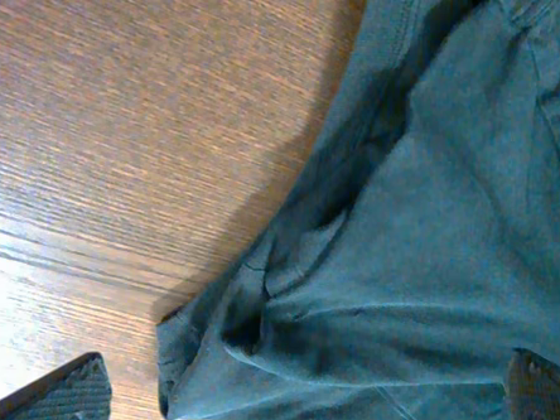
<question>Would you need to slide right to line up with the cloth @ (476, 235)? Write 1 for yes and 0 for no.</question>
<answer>1</answer>
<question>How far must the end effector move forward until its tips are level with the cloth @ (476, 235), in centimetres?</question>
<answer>Still 10.3 centimetres.</answer>
